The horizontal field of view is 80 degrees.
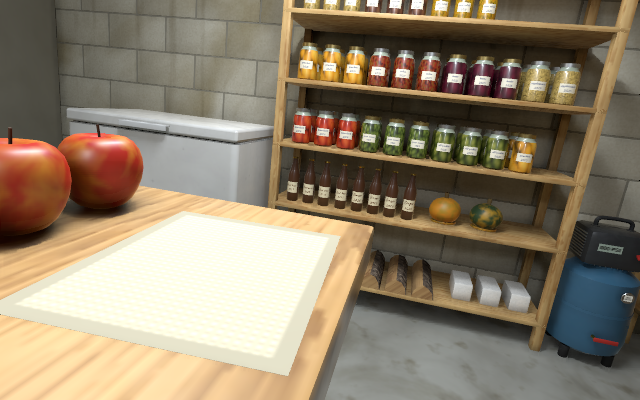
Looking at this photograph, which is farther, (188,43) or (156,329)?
(188,43)

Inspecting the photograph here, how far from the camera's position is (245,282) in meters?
0.253

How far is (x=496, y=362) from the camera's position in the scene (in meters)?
1.667

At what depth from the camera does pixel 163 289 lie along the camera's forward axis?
0.233 m

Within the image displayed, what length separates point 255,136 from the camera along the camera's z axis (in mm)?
1862

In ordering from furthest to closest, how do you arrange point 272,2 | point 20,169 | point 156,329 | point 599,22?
point 272,2
point 599,22
point 20,169
point 156,329

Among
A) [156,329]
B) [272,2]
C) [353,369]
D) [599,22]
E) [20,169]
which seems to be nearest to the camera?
[156,329]

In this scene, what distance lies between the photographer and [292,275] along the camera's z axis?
0.887ft

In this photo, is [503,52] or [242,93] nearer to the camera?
[503,52]

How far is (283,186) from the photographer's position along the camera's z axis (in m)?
2.343

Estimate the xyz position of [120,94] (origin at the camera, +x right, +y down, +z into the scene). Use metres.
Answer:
(-1.283, -0.678, 2.475)

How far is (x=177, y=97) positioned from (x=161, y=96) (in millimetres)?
112

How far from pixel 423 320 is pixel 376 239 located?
0.535 m

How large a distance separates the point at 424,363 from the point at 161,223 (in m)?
1.538

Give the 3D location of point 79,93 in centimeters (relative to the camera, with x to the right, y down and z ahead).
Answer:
(-159.1, -70.5, 254.7)

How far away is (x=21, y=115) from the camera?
235.8 centimetres

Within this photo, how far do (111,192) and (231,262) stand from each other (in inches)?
6.00

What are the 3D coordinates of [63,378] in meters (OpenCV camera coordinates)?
(-0.104, 0.072, 0.156)

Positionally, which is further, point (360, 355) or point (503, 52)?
point (503, 52)

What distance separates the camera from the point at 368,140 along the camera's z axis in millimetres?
1804

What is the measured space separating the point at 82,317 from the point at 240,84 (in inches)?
87.85

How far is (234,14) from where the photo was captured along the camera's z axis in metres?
2.193

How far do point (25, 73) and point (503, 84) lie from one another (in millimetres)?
2680
